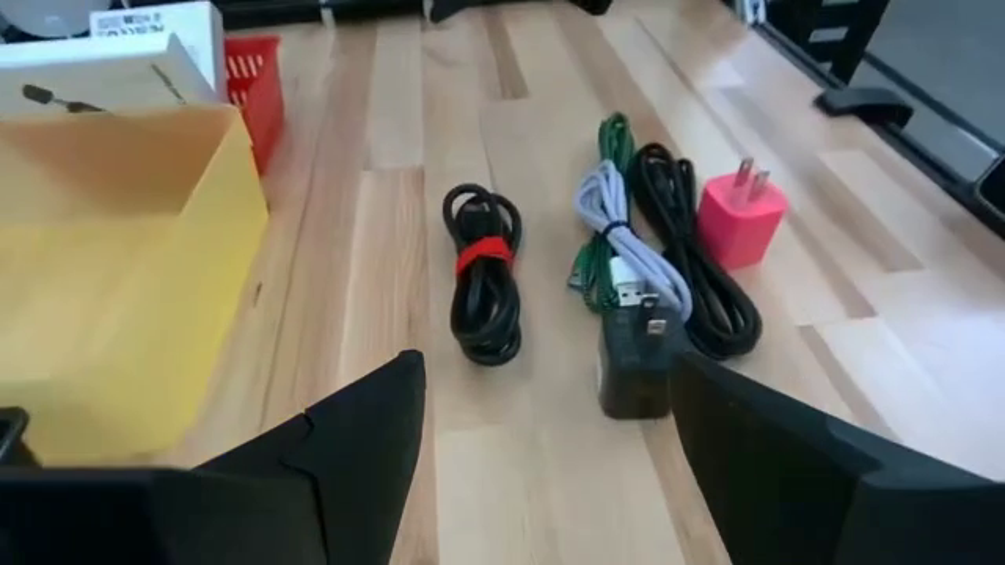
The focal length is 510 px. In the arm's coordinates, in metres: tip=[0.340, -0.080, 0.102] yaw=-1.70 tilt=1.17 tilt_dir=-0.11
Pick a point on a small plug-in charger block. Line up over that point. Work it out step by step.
Small plug-in charger block: at (644, 338)
Going straight down, the gripper lands at: (543, 557)
Gap right in the picture ≈ 0.042 m
Gap up in the picture ≈ 0.065 m
Picture right, in the arm's axes = (cos(yaw), sin(yaw)) = (cos(-1.70), sin(-1.70)) = (-0.129, -0.992)
Picture up, in the arm's axes = (-sin(yaw), cos(yaw)) = (0.992, -0.129)
Move = gap right × picture right + gap up × picture up = 0.042 × (-0.129, -0.992) + 0.065 × (0.992, -0.129) = (0.059, -0.050) m
Target = tip + move = (0.340, -0.080) + (0.059, -0.050) = (0.399, -0.130) m
Distance to move = √(0.059² + (-0.050)²) = 0.077 m
Lined up before the move (within 0.02 m)? 0.077 ≥ 0.02, so no
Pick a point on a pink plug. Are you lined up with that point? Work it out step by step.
Pink plug: at (745, 204)
Going straight down, the gripper lands at: (543, 557)
Gap right in the picture ≈ 0.107 m
Gap up in the picture ≈ 0.147 m
Picture right, in the arm's axes = (cos(yaw), sin(yaw)) = (cos(-1.70), sin(-1.70)) = (-0.129, -0.992)
Picture up, in the arm's axes = (-sin(yaw), cos(yaw)) = (0.992, -0.129)
Move = gap right × picture right + gap up × picture up = 0.107 × (-0.129, -0.992) + 0.147 × (0.992, -0.129) = (0.132, -0.125) m
Target = tip + move = (0.340, -0.080) + (0.132, -0.125) = (0.472, -0.205) m
Distance to move = √(0.132² + (-0.125)²) = 0.182 m
Lined up (within 0.02 m)? 0.182 ≥ 0.02, so no
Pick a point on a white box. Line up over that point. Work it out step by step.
White box: at (110, 72)
Going straight down, the gripper lands at: (543, 557)
Gap right in the picture ≈ -0.224 m
Gap up in the picture ≈ 0.208 m
Picture right, in the arm's axes = (cos(yaw), sin(yaw)) = (cos(-1.70), sin(-1.70)) = (-0.129, -0.992)
Picture up, in the arm's axes = (-sin(yaw), cos(yaw)) = (0.992, -0.129)
Move = gap right × picture right + gap up × picture up = -0.224 × (-0.129, -0.992) + 0.208 × (0.992, -0.129) = (0.235, 0.195) m
Target = tip + move = (0.340, -0.080) + (0.235, 0.195) = (0.575, 0.115) m
Distance to move = √(0.235² + 0.195²) = 0.305 m
Lined up before the move (within 0.02 m)? 0.305 ≥ 0.02, so no
